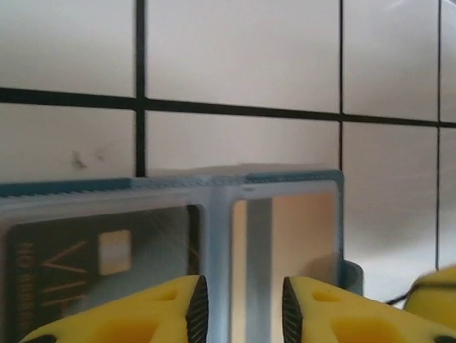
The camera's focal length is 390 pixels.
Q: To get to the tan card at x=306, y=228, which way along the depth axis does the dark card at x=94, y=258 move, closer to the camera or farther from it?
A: Farther.
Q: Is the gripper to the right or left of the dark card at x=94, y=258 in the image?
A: Right.
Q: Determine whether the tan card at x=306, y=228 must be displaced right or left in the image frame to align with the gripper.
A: Left.
